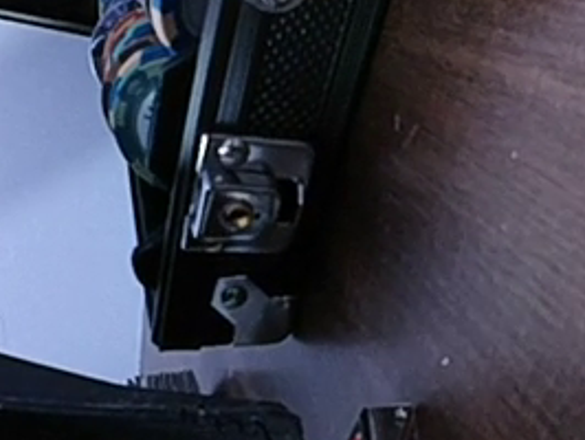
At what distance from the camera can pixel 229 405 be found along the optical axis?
0.14 meters

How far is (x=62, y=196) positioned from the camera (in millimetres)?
461

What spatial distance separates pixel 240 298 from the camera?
0.17 m

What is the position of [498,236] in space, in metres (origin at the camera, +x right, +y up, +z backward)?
(0.029, -0.002, -0.102)

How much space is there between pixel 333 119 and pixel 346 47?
16 millimetres

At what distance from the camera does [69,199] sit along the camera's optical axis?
1.518 ft

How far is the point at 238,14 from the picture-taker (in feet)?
0.43

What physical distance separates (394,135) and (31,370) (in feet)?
0.28

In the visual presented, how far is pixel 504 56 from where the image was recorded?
10.2cm

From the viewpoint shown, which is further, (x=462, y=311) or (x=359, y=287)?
(x=359, y=287)

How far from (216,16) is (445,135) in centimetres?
4.6

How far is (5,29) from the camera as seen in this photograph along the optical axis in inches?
16.20

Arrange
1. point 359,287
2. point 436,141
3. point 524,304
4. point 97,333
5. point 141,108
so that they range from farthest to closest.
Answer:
1. point 97,333
2. point 141,108
3. point 359,287
4. point 436,141
5. point 524,304

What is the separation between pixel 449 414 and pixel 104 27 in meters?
0.18

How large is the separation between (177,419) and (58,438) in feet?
0.08

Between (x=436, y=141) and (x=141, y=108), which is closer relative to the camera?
(x=436, y=141)

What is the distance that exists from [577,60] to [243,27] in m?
0.07

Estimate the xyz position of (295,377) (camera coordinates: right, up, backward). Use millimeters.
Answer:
(1, -38, -176)

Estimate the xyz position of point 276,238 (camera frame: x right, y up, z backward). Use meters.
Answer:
(-0.003, -0.004, -0.156)

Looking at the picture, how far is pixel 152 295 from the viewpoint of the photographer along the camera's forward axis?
169 millimetres

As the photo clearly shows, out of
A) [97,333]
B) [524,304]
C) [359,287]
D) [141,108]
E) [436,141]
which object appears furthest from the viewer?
[97,333]

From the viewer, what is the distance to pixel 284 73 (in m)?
0.14

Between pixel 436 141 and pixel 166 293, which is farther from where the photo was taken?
pixel 166 293
